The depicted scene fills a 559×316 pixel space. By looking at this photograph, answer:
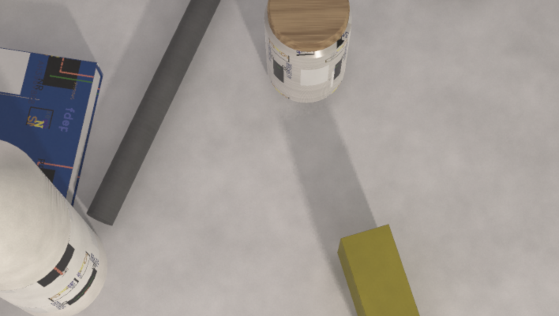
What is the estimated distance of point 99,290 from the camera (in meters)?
0.87

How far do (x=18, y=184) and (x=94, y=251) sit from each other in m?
0.19

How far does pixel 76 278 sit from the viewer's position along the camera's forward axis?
78.9 cm

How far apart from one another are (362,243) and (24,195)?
29.3 centimetres

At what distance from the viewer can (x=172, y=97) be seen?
908mm

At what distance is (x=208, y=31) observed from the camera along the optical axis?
943 mm

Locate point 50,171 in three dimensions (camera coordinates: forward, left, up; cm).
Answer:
(87.5, 19.4, -1.1)

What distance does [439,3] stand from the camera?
0.95m

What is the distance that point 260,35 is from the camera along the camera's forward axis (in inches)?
37.06

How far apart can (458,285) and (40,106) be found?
1.277ft

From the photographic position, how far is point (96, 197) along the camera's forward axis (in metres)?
0.88

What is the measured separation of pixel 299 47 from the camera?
31.64 inches

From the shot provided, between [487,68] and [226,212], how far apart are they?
10.56 inches

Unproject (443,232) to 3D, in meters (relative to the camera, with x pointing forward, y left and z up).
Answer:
(0.888, -0.141, -0.065)

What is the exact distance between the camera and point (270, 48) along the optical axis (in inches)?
33.14

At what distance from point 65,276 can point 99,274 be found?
0.09 metres

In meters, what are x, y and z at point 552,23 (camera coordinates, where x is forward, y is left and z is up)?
(0.942, -0.249, 0.123)
